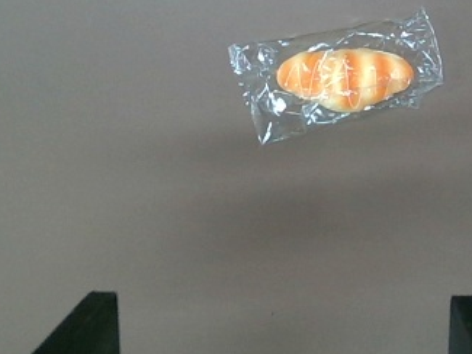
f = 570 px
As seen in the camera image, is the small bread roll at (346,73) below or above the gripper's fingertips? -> Above.
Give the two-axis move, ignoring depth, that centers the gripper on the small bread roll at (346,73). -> 3.7 centimetres to the right, 1.0 centimetres up.
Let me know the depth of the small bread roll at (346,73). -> 53.6 centimetres.
